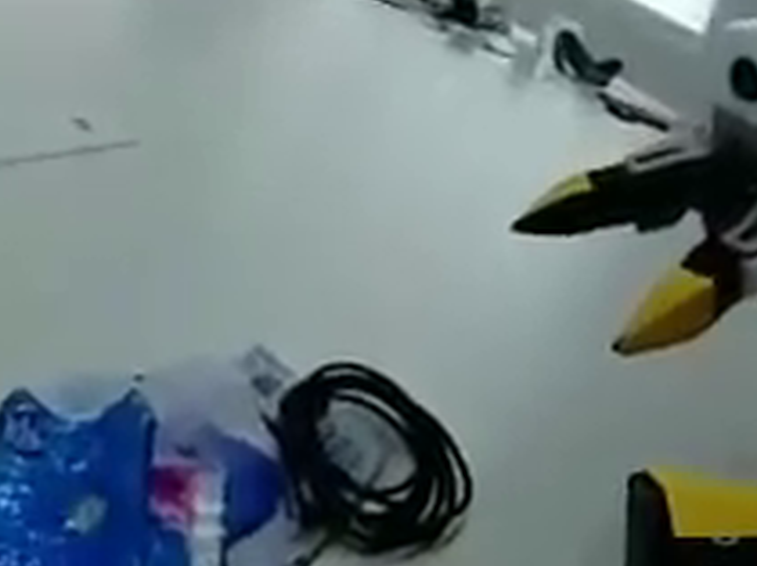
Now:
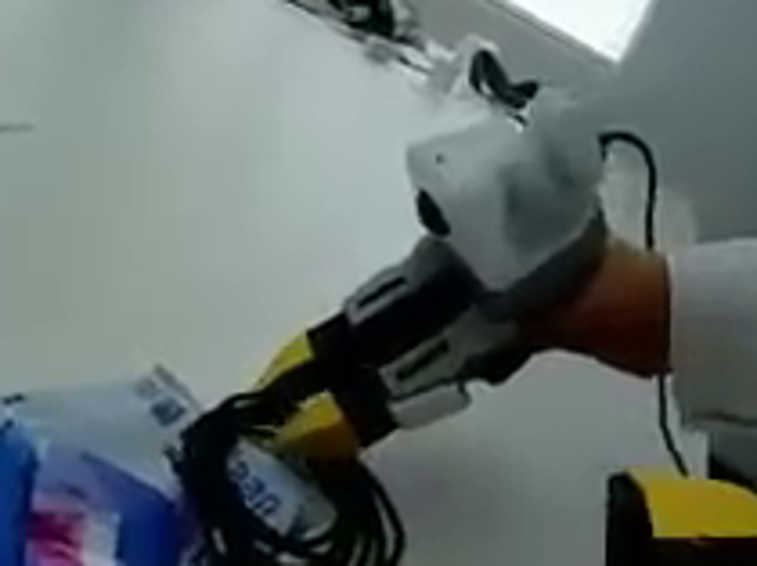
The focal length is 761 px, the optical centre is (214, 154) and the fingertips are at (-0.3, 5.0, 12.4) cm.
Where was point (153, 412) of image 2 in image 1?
[253, 385]
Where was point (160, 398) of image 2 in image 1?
[259, 372]
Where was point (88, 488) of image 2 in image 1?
[199, 449]
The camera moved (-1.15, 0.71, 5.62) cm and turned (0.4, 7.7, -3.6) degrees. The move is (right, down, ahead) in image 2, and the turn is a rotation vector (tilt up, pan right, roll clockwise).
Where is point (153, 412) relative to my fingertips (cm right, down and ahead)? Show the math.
In image 1: (253, 385)
Lens distortion: too large to triangulate
Depth ~ 32.2 cm
Right of the camera ~ -2.7 cm
Down from the camera ~ 11.4 cm
Offset = (right, down, depth) - fingertips = (-2.7, 11.4, 32.2) - (-0.3, 5.0, 12.4) = (-2.4, 6.4, 19.8) cm
Between the fingers? no
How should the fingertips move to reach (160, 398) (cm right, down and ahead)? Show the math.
In image 1: (259, 372)
Lens distortion: too large to triangulate
Depth ~ 33.1 cm
Right of the camera ~ -2.4 cm
Down from the camera ~ 11.0 cm
Offset = (right, down, depth) - fingertips = (-2.4, 11.0, 33.1) - (-0.3, 5.0, 12.4) = (-2.1, 6.0, 20.7) cm
Between the fingers? no
